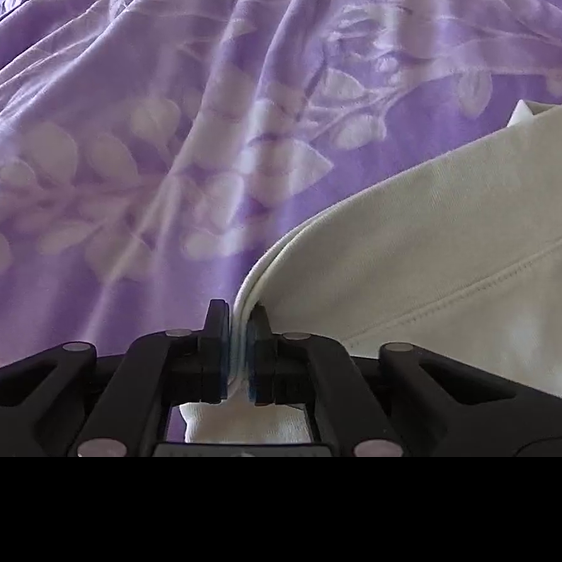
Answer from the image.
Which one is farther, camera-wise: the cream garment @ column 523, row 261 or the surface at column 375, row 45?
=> The surface at column 375, row 45
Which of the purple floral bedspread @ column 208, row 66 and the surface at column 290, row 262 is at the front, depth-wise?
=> The surface at column 290, row 262
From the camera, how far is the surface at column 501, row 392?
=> 7.8 centimeters
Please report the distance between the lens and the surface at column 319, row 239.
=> 14.6 centimeters
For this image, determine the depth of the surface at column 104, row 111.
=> 24.9 centimeters
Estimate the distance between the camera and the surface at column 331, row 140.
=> 21.6 centimeters
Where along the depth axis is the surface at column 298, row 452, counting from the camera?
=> 6.3 centimeters
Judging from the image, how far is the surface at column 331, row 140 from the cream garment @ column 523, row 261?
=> 10.3 centimeters
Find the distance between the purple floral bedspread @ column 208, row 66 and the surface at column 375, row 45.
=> 9.8 centimeters
